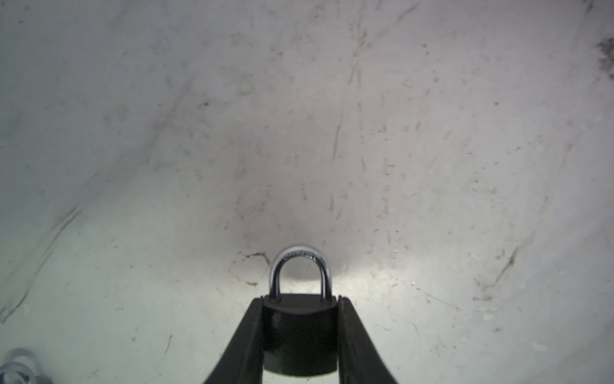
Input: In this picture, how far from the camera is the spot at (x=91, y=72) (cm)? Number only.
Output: 11.9
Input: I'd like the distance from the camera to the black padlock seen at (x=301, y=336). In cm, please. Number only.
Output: 8.3
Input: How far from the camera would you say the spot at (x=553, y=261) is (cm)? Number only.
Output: 12.0
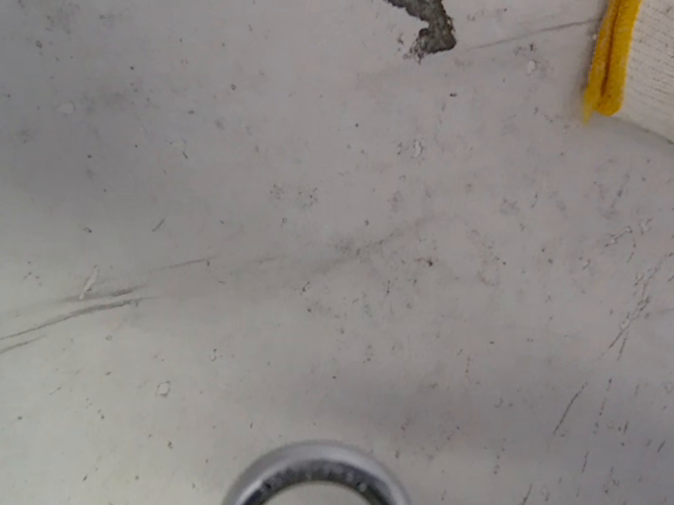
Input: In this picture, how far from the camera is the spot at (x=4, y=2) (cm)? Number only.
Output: 19.5
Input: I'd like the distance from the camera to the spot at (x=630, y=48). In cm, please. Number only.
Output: 24.6
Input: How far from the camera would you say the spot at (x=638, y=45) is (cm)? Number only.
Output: 24.9
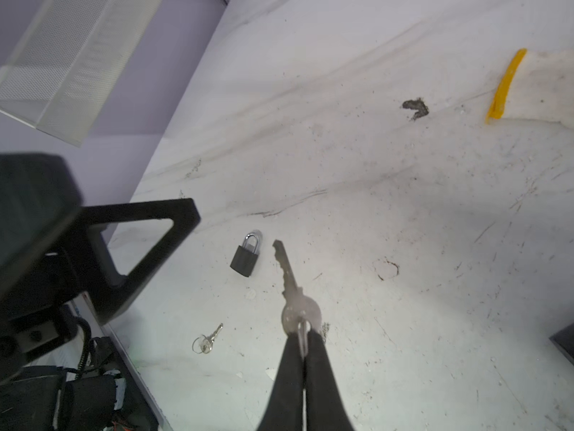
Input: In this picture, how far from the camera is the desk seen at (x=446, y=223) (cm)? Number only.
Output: 21.0
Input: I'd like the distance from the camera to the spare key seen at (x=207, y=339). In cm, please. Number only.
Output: 31.8
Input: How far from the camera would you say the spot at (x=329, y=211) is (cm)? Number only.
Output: 27.8
